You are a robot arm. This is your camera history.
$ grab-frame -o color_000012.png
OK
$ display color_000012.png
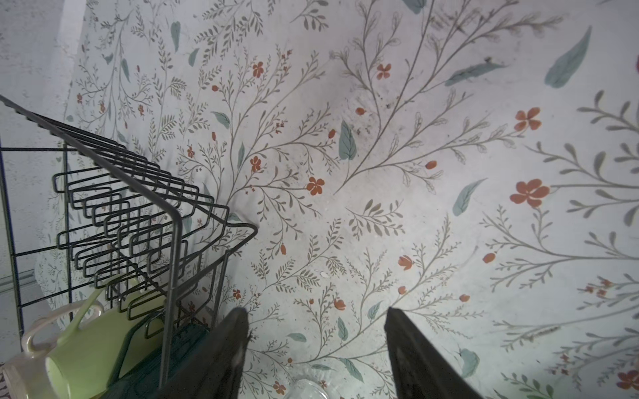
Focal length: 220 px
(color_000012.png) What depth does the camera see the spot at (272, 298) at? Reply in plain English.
The spot at (272, 298) sits 26.7 centimetres from the camera.
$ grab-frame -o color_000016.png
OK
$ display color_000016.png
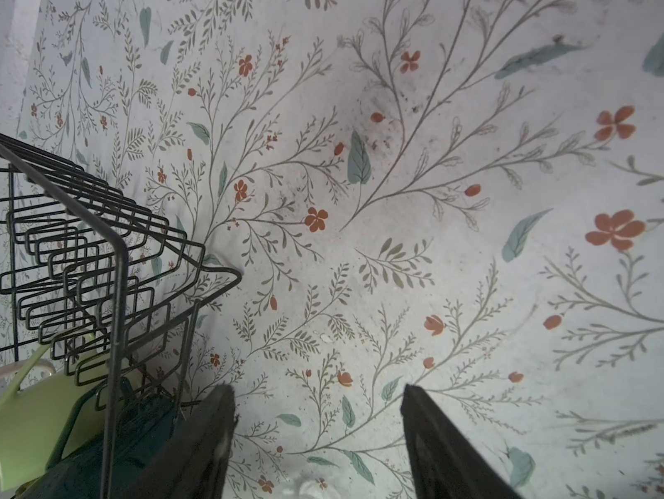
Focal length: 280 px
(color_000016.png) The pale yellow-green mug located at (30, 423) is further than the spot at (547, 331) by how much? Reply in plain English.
The front-to-back separation from the spot at (547, 331) back to the pale yellow-green mug located at (30, 423) is 7.3 centimetres.
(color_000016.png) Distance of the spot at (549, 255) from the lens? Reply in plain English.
The camera is separated from the spot at (549, 255) by 15.2 centimetres.
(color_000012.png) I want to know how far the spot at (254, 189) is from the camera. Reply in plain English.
In camera coordinates, the spot at (254, 189) has a depth of 25.5 centimetres.
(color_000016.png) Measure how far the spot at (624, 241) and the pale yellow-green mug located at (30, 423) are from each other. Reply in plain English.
As the crow flies, the spot at (624, 241) to the pale yellow-green mug located at (30, 423) is 43.5 centimetres.
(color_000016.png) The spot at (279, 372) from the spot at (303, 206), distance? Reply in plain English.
Measured in 3D, the distance from the spot at (279, 372) to the spot at (303, 206) is 13.9 centimetres.
